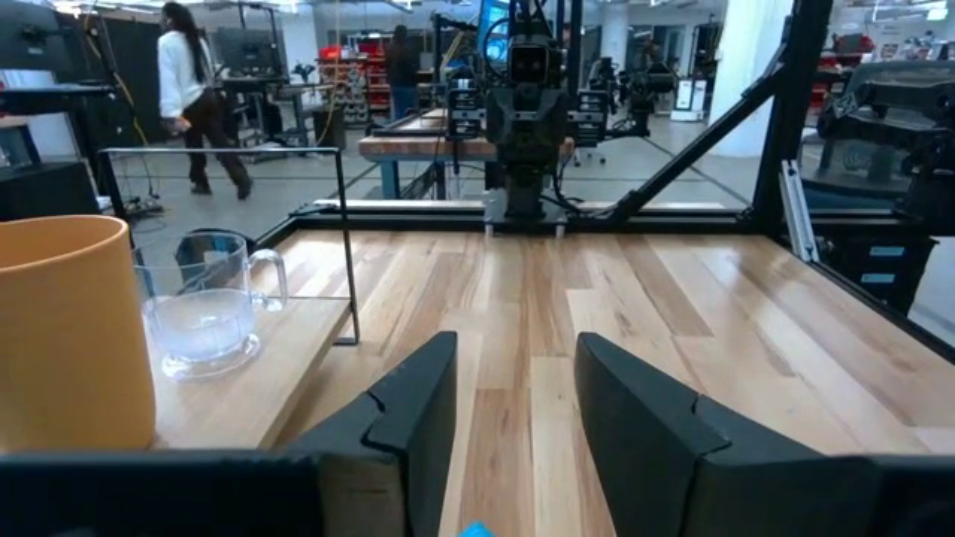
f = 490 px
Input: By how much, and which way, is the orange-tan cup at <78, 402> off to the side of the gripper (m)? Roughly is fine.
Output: 0.20 metres to the left, roughly.
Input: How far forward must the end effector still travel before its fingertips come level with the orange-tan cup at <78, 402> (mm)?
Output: Around 90 millimetres to go.
